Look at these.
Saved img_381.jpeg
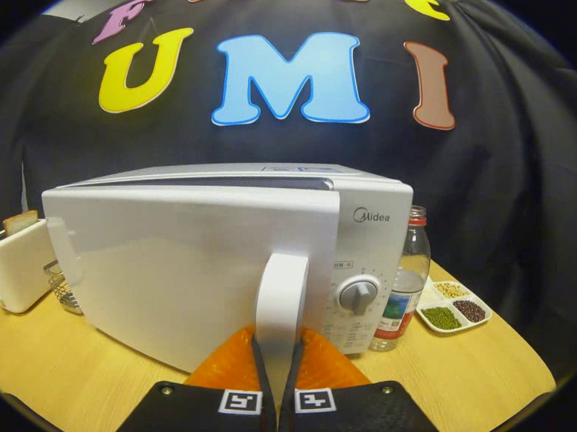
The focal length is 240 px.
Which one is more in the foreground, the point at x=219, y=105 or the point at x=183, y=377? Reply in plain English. In this photo, of the point at x=219, y=105 and the point at x=183, y=377, the one closer to the camera is the point at x=183, y=377.
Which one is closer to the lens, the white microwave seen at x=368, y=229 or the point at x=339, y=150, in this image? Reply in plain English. In the depth comparison of the white microwave seen at x=368, y=229 and the point at x=339, y=150, the closer one is the white microwave seen at x=368, y=229.
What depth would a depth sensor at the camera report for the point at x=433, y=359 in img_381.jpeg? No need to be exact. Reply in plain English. The z-distance from the camera to the point at x=433, y=359 in img_381.jpeg is 234 millimetres.
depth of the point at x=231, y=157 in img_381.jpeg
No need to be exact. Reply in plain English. Relative to the camera, the point at x=231, y=157 in img_381.jpeg sits at a depth of 524 millimetres.
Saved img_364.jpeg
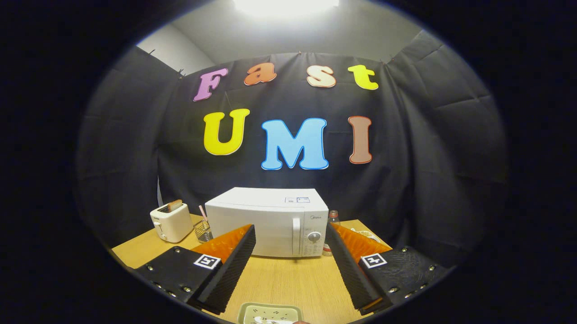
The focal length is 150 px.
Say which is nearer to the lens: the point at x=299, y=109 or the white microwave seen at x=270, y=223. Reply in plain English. Weighing the point at x=299, y=109 against the white microwave seen at x=270, y=223 for camera distance, the nearer is the white microwave seen at x=270, y=223.
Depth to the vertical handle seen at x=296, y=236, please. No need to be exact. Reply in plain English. Relative to the camera, the vertical handle seen at x=296, y=236 sits at a depth of 408 millimetres.
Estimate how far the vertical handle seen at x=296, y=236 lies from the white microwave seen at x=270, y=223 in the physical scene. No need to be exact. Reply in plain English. The distance separating the white microwave seen at x=270, y=223 and the vertical handle seen at x=296, y=236 is roughly 94 millimetres.
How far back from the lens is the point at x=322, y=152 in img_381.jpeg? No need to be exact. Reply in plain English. The camera depth at the point at x=322, y=152 in img_381.jpeg is 512 millimetres.
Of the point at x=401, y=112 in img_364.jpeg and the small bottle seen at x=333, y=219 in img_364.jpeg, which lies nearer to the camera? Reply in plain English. Between the small bottle seen at x=333, y=219 in img_364.jpeg and the point at x=401, y=112 in img_364.jpeg, the nearer to the camera turns out to be the small bottle seen at x=333, y=219 in img_364.jpeg.
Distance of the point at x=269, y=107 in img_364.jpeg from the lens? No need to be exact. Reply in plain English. The camera is separated from the point at x=269, y=107 in img_364.jpeg by 775 millimetres.
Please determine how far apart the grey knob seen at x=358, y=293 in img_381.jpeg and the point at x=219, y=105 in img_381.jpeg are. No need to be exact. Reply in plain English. The Euclidean distance from the grey knob seen at x=358, y=293 in img_381.jpeg to the point at x=219, y=105 in img_381.jpeg measures 523 millimetres.
